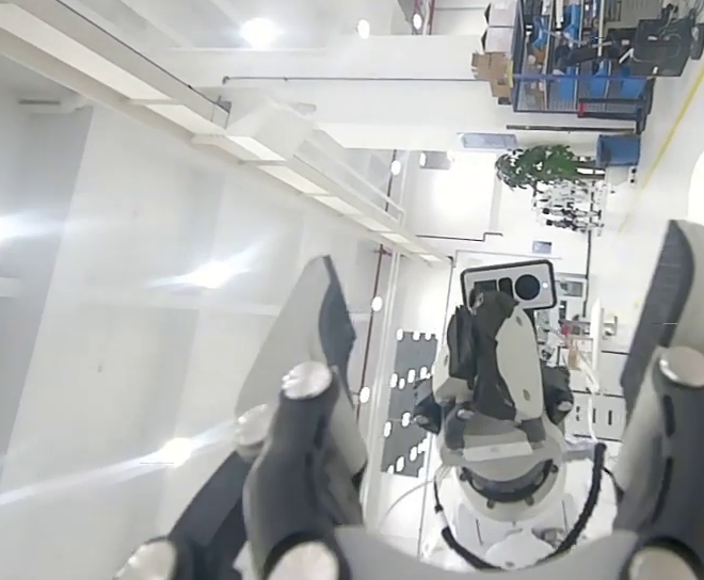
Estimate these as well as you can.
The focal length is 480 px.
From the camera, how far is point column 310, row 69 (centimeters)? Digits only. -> 560
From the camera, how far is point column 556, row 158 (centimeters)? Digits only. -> 520
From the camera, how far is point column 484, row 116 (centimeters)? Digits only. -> 476
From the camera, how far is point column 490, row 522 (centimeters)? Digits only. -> 30
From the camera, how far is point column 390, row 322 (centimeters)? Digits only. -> 796
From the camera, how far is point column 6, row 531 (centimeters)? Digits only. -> 491
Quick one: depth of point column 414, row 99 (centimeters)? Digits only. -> 513
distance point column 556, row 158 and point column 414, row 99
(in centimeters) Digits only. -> 182
